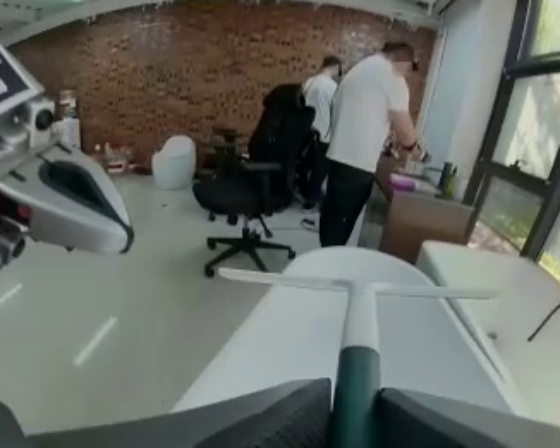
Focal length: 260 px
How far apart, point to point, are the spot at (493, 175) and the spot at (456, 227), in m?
0.89 meters
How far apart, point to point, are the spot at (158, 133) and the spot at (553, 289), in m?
4.46 meters
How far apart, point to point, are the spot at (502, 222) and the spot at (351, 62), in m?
2.43 meters
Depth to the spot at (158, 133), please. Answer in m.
3.68 meters
